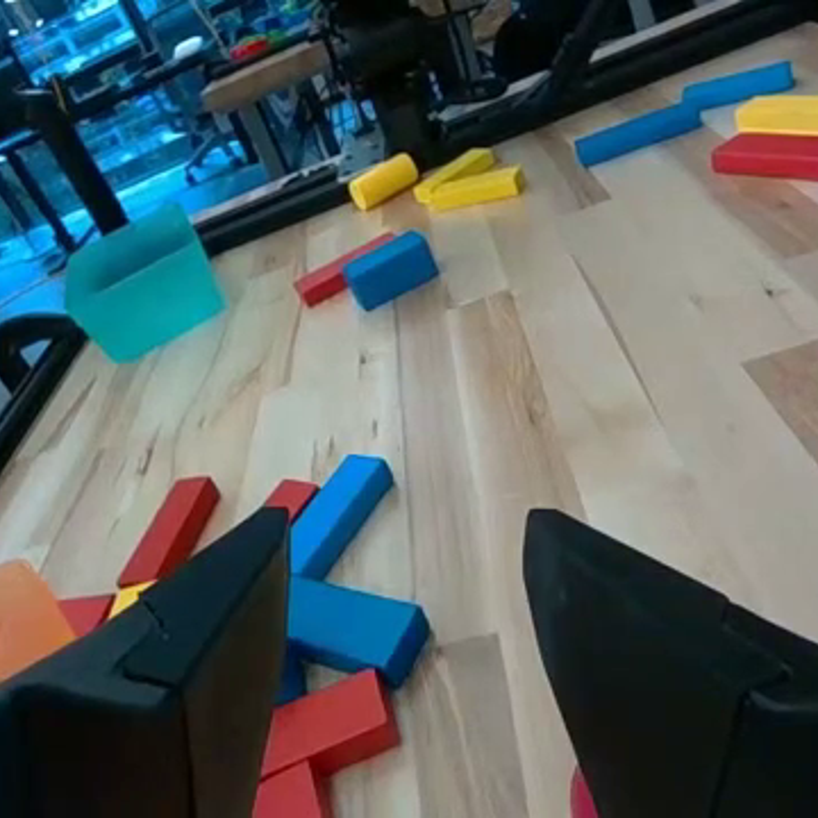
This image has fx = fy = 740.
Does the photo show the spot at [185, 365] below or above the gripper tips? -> Above
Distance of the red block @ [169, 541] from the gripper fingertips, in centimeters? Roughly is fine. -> 30
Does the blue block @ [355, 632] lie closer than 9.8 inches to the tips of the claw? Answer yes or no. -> Yes
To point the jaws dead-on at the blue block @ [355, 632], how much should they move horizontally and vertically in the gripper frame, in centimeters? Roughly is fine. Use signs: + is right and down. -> (-1, 12)
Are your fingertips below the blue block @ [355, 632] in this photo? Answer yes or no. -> No
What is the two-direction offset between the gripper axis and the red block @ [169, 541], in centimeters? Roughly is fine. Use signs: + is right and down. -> (-10, 14)
